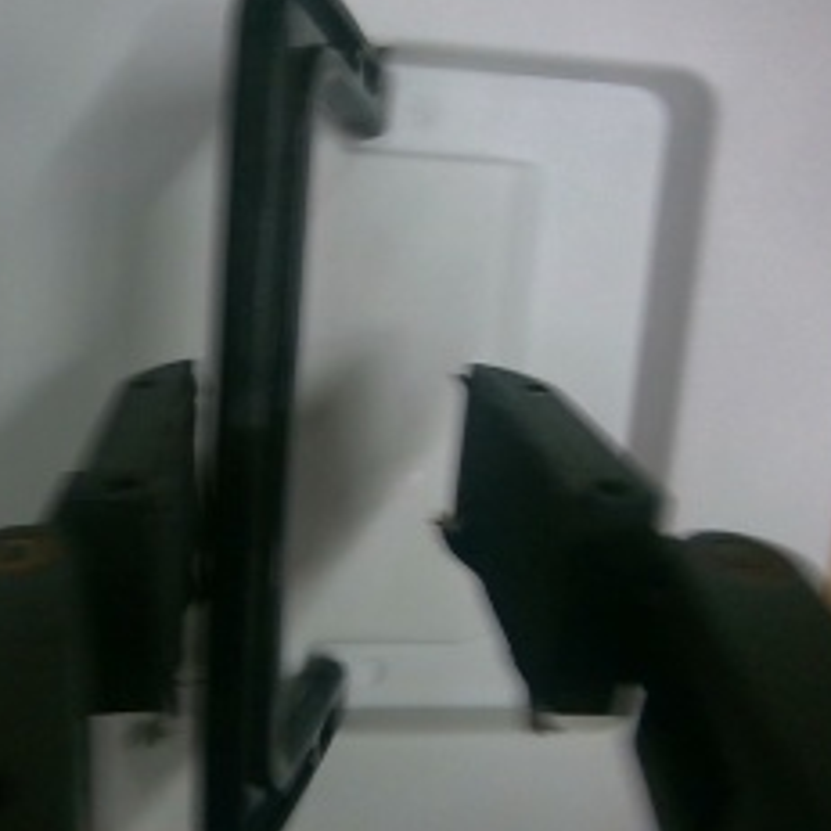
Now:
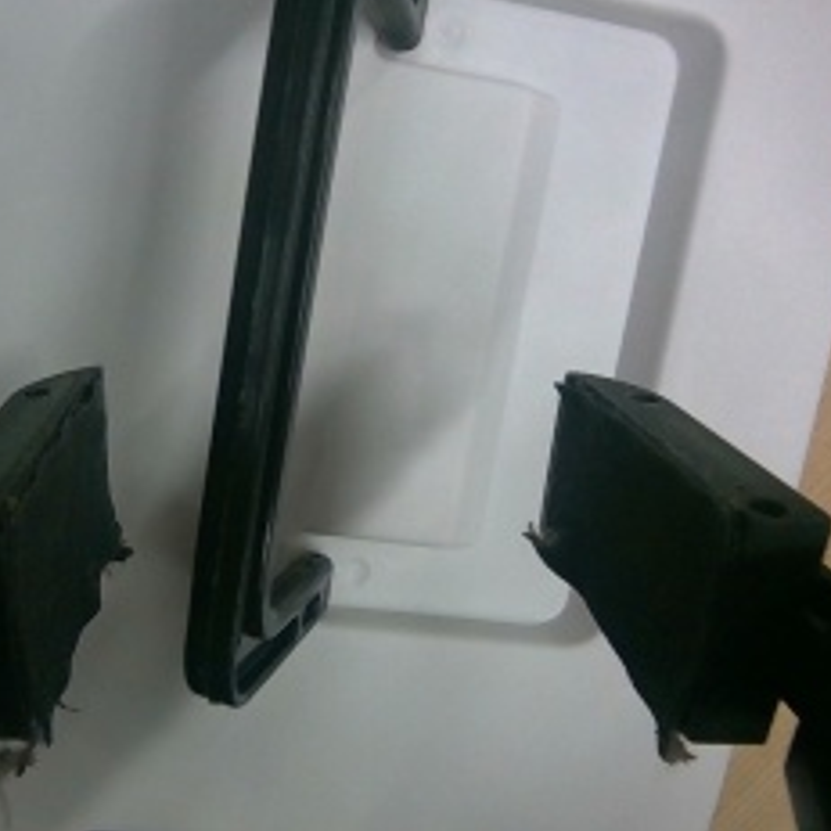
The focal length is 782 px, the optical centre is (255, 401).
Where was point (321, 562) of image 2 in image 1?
[340, 668]
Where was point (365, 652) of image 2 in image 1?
[389, 753]
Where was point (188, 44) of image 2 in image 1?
[145, 157]
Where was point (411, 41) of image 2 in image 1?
[377, 129]
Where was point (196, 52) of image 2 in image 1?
[153, 163]
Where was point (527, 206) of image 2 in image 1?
[517, 282]
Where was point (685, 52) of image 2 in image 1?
[672, 101]
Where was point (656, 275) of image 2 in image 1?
[661, 338]
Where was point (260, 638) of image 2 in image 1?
[270, 790]
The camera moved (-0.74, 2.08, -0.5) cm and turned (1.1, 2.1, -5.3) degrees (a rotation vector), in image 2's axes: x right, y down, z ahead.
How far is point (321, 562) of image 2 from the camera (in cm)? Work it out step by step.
Match in image 1: (340, 668)
Lens distortion: small
Without the rotation = (340, 668) rotated by (-1.1, -2.1, 5.3) degrees = (286, 690)
Shift in y = 690 - 562 = 128 px
Pixels from centre = 690 - 401 = 289 px
Depth = (focal length · move down - pixels from centre · move ahead) / shift = (782 · 2.08 - 289 · (-0.5)) / 128 = (1626.56 - (-144.5)) / 128 = 1771.06 / 128 = 13.8 cm
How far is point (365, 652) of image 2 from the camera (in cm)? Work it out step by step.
Match in image 1: (389, 753)
Lens distortion: small
Without the rotation = (389, 753) rotated by (-1.1, -2.1, 5.3) degrees = (327, 779)
Shift in y = 779 - 652 = 127 px
Pixels from centre = 779 - 401 = 378 px
Depth = (focal length · move down - pixels from centre · move ahead) / shift = (782 · 2.08 - 378 · (-0.5)) / 127 = (1626.56 - (-189)) / 127 = 1815.56 / 127 = 14.3 cm
